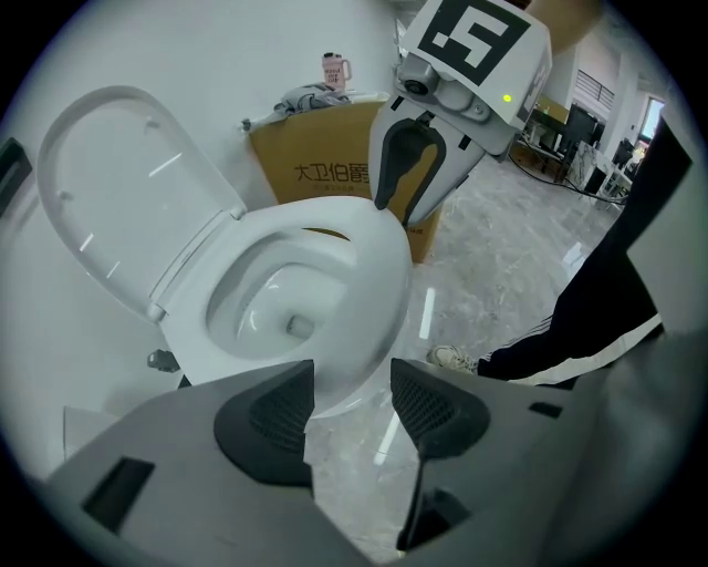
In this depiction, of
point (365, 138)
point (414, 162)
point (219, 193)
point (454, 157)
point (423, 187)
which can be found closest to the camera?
point (454, 157)

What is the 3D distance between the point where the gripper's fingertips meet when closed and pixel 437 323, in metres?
0.675

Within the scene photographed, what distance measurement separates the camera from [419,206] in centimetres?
13.9

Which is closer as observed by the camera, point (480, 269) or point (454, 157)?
point (454, 157)

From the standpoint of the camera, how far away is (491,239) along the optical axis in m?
0.870

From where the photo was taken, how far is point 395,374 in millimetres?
92

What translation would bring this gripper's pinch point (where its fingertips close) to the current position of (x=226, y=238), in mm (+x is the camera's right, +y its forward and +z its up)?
(-343, 264, 166)

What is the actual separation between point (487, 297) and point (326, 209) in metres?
0.863

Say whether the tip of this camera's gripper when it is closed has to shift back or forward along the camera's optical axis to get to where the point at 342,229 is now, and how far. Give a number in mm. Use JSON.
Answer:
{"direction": "forward", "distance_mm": 99}

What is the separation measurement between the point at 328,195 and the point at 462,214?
95.0 cm

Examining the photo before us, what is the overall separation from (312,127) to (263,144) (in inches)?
11.18

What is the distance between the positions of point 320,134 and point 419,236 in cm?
56.9

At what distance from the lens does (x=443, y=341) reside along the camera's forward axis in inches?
24.54

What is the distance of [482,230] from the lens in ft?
3.004

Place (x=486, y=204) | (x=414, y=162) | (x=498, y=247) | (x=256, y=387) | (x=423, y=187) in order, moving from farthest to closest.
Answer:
(x=486, y=204), (x=498, y=247), (x=414, y=162), (x=423, y=187), (x=256, y=387)

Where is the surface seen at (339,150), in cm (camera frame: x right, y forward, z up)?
(-4.8, 49.8, 46.1)

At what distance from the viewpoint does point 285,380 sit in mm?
67

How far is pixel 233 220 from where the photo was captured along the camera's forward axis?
0.402m

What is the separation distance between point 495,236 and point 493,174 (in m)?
1.205

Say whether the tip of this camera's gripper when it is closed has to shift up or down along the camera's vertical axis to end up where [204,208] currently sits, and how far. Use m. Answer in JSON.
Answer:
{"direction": "up", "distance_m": 0.253}

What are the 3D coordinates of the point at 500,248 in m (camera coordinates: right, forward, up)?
(0.921, 0.830, 0.202)

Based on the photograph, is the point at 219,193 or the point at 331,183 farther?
the point at 331,183

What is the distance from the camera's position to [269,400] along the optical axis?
0.053 m

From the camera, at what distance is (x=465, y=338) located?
61.4cm

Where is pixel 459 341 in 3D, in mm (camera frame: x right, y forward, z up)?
(451, 611, -256)

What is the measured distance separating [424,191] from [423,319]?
0.656 m

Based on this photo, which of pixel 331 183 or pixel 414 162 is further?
pixel 331 183
